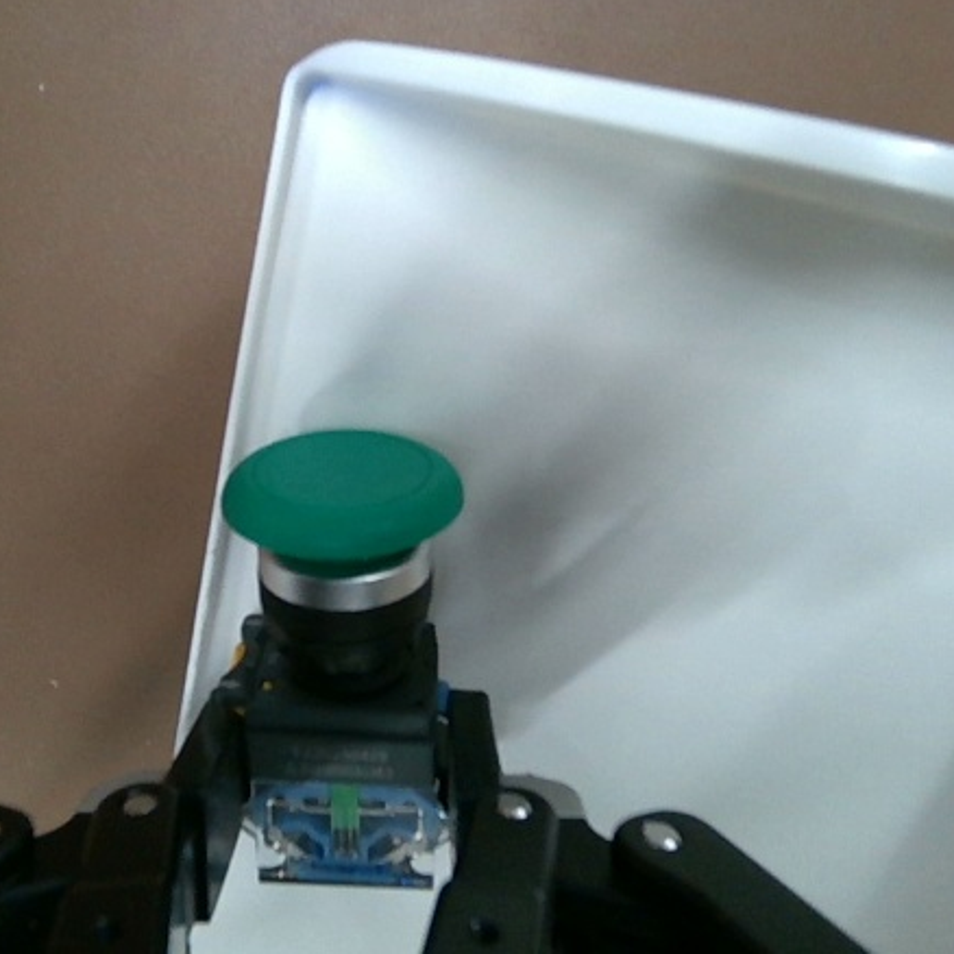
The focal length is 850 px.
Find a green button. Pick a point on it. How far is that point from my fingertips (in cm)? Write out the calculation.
Where the fingertips would meet: at (352, 741), depth ≈ 16.4 cm
Green button: at (323, 497), depth ≈ 13.5 cm
Ahead = object depth − fingertip depth = 13.5 − 16.4 = -2.9 cm
Right of the fingertips ≈ -0.3 cm
Down from the fingertips ≈ -5.0 cm
Straight-line distance = √(ahead² + right² + down²) = √((-2.9)² + (-0.3)² + (-5.0)²) = 5.8 cm
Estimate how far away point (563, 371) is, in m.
0.19
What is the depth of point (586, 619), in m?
0.21
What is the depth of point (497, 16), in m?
0.20
